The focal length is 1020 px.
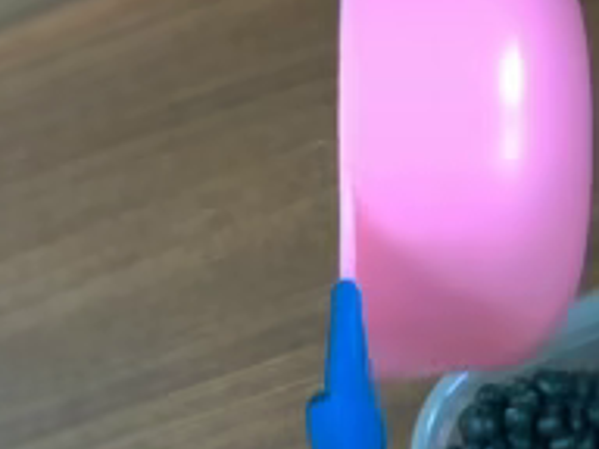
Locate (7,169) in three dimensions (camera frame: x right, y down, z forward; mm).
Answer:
(-139, -25, 498)

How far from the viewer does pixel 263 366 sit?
41.4cm

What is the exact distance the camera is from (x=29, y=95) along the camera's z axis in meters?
0.52

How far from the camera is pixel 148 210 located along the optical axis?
0.47 m

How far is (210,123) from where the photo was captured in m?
0.48

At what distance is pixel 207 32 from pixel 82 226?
0.12 meters

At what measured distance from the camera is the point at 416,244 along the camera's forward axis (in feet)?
0.43

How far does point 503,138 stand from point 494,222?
11 mm

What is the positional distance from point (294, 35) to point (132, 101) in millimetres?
84

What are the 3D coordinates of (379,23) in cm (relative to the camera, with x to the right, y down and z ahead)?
(1.0, -2.5, 13.2)

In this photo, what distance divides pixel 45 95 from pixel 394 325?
1.344ft

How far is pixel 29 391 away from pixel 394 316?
0.33m

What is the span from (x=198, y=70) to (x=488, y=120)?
38.2cm

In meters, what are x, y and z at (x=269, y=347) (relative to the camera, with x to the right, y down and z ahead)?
(-0.012, 0.051, 0.417)

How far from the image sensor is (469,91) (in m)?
0.13

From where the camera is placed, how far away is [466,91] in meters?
0.13

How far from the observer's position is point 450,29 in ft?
0.42

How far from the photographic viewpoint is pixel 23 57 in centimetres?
53.1
